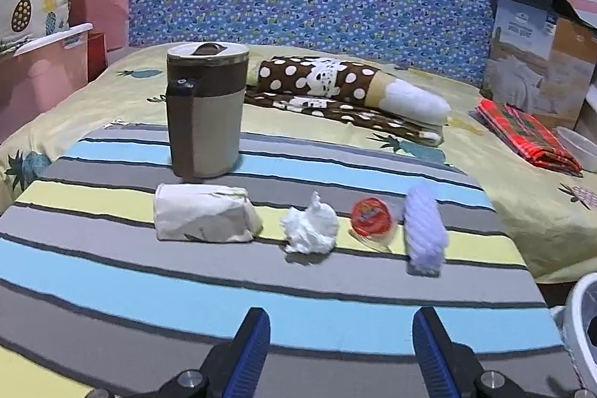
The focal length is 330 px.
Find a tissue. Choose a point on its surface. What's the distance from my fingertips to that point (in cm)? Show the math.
Where the fingertips would meet: pixel (338, 316), depth ≈ 13.1 cm
Tissue: pixel (312, 228), depth ≈ 26.5 cm
Ahead = object depth - fingertip depth = 26.5 - 13.1 = 13.4 cm
Right of the fingertips ≈ -2.1 cm
Down from the fingertips ≈ -3.5 cm
Total distance = √(ahead² + right² + down²) = √(13.4² + (-2.1)² + (-3.5)²) = 14.0 cm
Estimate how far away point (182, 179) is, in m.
0.327
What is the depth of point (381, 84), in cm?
69.0
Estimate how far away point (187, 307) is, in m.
0.212
